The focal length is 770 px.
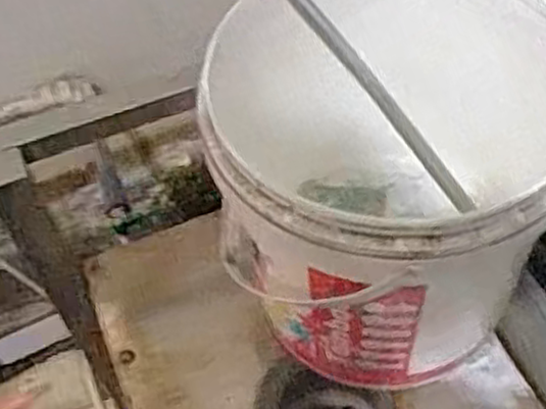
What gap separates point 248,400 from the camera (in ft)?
2.484

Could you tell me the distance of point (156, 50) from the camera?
110.6 centimetres

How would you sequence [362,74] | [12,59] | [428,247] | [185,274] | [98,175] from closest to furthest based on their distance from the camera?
[428,247]
[362,74]
[185,274]
[12,59]
[98,175]

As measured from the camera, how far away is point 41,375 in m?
1.538

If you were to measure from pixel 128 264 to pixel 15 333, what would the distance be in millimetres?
689

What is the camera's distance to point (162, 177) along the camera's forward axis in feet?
4.347

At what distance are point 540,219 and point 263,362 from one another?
1.167 feet

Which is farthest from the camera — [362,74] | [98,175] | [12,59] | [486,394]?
[98,175]

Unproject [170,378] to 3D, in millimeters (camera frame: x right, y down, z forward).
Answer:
(-102, 176, 796)

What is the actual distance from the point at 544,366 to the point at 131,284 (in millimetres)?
457

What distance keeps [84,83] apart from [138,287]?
37.1 cm

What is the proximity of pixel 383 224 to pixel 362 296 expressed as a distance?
0.216ft

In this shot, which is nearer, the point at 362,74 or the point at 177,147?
the point at 362,74

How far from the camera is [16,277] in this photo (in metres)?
1.288

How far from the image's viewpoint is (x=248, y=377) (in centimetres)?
77.4

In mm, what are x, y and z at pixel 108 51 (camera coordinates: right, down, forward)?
(-232, -218, 1114)

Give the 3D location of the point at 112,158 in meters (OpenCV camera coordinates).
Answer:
(-0.249, -0.073, 1.236)

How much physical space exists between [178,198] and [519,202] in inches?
37.21

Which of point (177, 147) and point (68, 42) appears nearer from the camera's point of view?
point (68, 42)

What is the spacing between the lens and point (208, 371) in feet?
2.608

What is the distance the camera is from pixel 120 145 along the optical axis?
1273 millimetres

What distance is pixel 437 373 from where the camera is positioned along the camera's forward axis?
728mm
